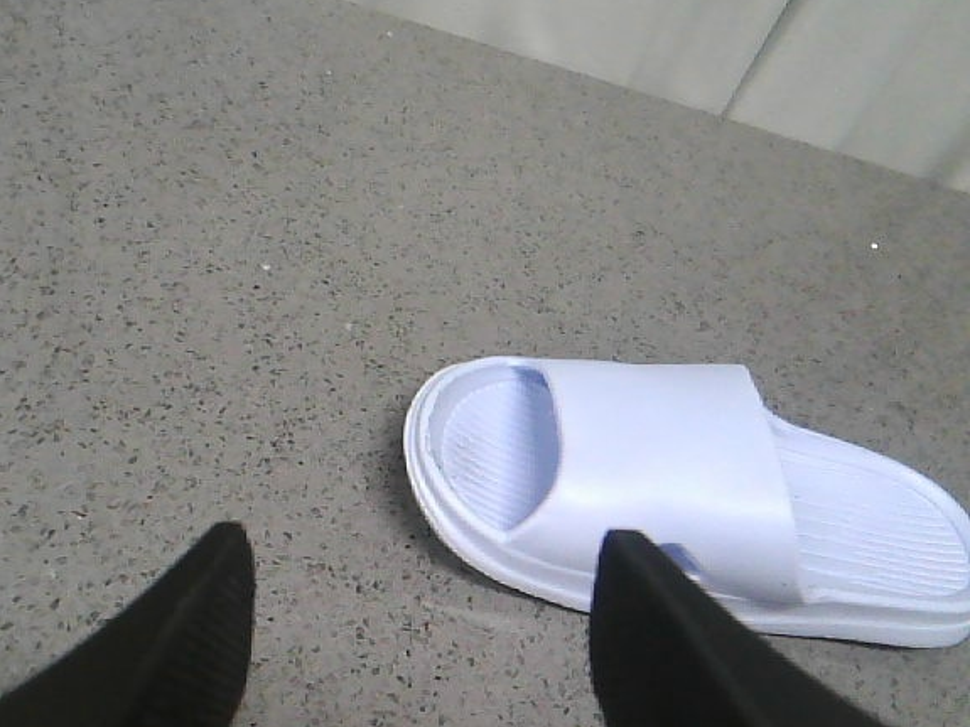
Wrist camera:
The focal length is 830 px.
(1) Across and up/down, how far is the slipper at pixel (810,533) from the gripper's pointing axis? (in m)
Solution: right 0.145 m, then down 0.104 m
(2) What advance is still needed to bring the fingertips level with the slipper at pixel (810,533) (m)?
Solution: approx. 0.171 m
